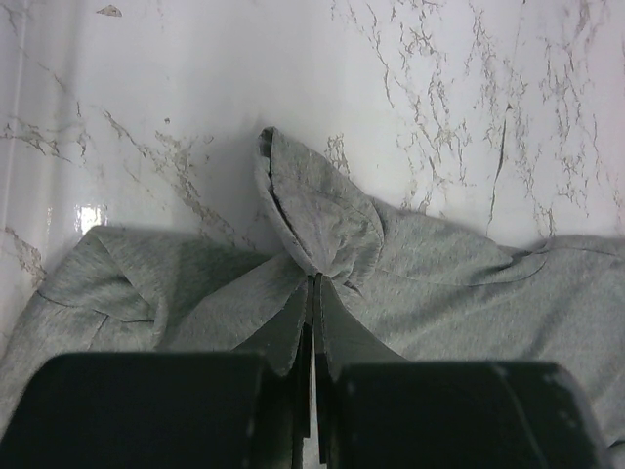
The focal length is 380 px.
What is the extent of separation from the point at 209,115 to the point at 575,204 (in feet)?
1.14

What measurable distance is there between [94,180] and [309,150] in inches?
5.07

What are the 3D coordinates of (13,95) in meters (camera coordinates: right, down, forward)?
(-0.159, -0.073, 0.197)

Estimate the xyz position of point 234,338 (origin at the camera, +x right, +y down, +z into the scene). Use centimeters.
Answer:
(-4.7, 5.8, 21.4)

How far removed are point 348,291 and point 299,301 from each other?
164mm

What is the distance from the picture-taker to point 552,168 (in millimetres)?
348

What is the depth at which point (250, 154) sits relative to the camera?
0.25 metres

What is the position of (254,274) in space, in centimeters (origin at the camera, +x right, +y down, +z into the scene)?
(-3.8, 2.3, 23.1)

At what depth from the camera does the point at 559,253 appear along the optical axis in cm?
37.1

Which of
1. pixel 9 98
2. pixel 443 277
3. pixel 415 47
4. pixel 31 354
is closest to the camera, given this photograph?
pixel 9 98

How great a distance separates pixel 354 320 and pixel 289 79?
19.7 centimetres

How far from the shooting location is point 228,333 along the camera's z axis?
0.22 meters

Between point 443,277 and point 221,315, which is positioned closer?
point 221,315

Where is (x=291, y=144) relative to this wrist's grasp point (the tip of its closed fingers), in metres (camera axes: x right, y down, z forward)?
(-0.015, -0.077, 0.094)

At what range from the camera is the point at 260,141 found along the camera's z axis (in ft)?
0.79

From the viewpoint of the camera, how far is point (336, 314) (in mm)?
101

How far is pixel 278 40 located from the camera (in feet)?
0.79

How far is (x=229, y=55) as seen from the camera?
0.23 m

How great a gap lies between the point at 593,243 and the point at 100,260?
44.2 centimetres

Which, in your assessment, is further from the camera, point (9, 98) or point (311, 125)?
point (311, 125)

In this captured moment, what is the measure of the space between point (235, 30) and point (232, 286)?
155 millimetres

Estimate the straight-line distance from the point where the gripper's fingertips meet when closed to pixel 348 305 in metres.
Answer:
0.14

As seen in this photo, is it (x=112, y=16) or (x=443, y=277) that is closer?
(x=112, y=16)

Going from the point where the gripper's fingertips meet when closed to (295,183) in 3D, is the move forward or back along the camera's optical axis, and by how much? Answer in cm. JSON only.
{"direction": "forward", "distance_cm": 9.0}

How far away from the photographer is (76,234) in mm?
219

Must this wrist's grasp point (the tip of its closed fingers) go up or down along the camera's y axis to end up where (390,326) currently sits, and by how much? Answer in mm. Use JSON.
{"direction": "down", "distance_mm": 54}

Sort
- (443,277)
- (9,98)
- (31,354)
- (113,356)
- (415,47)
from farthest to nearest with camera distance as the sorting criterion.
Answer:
1. (443,277)
2. (415,47)
3. (31,354)
4. (9,98)
5. (113,356)
